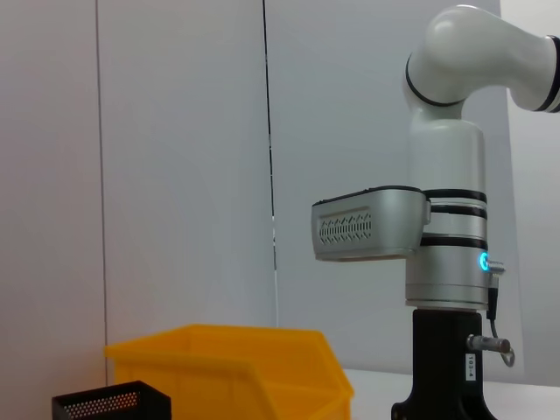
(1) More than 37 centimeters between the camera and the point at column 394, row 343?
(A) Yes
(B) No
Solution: A
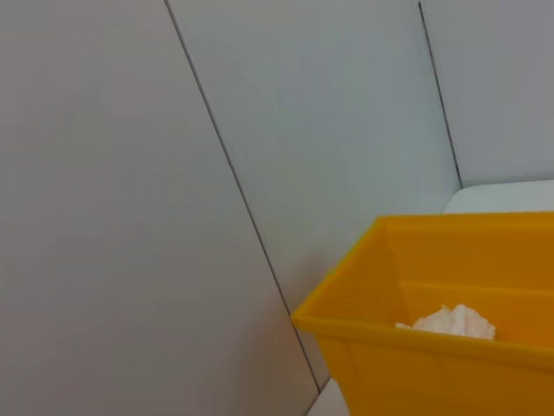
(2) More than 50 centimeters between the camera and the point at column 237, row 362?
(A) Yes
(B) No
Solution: B
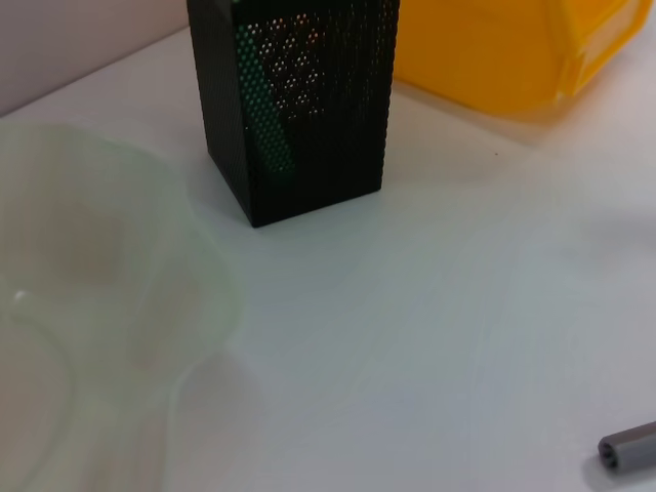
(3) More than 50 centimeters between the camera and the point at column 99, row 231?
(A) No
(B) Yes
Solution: A
